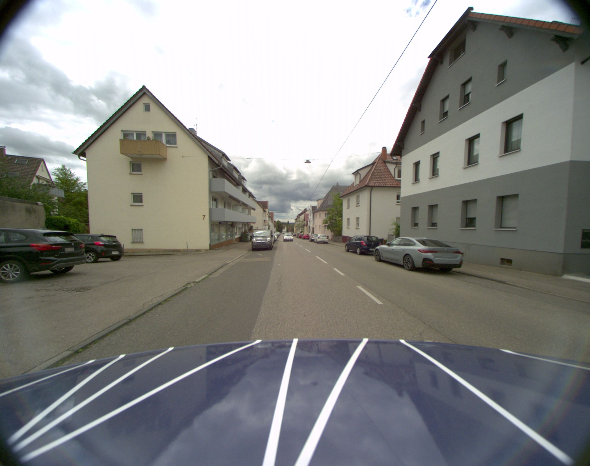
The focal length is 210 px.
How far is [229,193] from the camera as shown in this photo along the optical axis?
20.4 m

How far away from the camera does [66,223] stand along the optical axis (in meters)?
18.8

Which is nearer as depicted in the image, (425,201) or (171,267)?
(171,267)

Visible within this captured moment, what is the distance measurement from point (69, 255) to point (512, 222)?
17.3 meters

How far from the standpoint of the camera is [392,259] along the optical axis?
10.1 metres

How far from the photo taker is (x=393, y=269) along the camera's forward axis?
31.5 feet

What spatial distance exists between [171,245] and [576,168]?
962 inches

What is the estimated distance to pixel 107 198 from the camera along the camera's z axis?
58.7 feet

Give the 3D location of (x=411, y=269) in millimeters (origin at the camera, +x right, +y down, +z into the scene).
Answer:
(4782, 1402, 8619)

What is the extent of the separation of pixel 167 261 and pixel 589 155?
61.4 feet

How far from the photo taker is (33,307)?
15.2 ft

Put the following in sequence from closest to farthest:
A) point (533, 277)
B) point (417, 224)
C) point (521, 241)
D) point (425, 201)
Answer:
point (533, 277), point (521, 241), point (425, 201), point (417, 224)

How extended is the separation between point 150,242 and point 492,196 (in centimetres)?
2379

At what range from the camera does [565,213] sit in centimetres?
708

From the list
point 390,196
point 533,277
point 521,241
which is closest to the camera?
point 533,277

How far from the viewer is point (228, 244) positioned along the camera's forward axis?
25428 mm

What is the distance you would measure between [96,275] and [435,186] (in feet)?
58.5

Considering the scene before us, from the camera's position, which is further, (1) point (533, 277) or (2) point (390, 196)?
(2) point (390, 196)

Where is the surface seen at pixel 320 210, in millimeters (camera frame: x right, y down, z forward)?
(6015, -6116, 50418)

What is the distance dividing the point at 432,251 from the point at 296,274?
536 centimetres

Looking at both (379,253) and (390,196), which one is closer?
(379,253)

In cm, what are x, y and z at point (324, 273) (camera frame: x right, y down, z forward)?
(118, 156, 848)

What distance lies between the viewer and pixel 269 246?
18.5 m
